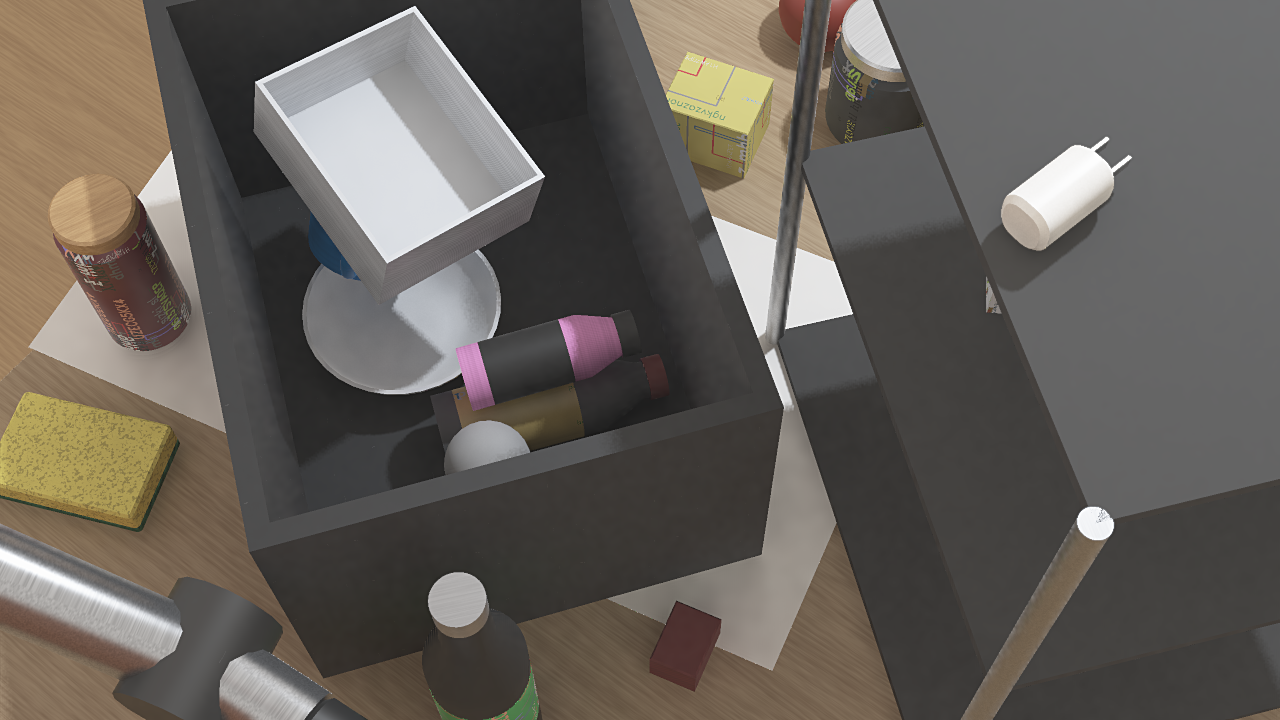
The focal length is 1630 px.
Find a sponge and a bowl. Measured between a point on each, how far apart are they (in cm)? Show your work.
Sponge: at (84, 461), depth ≈ 110.8 cm
Bowl: at (401, 326), depth ≈ 117.7 cm
Difference in the image plane ≈ 22.5 cm
Depth difference = 117.7 - 110.8 = 6.9 cm
Total distance = sqrt(difference in the image plane^2 + depth difference^2) = sqrt(22.5^2 + 6.9^2) = 23.5 cm
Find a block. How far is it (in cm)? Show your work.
Location: (685, 646)
Opposite edges: (669, 680), (700, 611)
Apparent size = sqrt((700 - 669)^2 + (680 - 611)^2) = 76 px
Real size ≈ 4.7 cm
Distance from the camera = focal length * real size / apparent size = 1630 * 4.7 / 76 = 100.8 cm
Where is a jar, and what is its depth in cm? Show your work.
Location: (119, 261)
Opposite edges: (81, 285), (159, 238)
Apparent size = sqrt((159 - 81)^2 + (285 - 238)^2) = 91 px
Real size ≈ 6.0 cm
Distance from the camera = focal length * real size / apparent size = 1630 * 6.0 / 91 = 107.5 cm
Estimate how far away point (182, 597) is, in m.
0.872
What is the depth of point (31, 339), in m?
2.105
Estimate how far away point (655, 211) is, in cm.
107.6
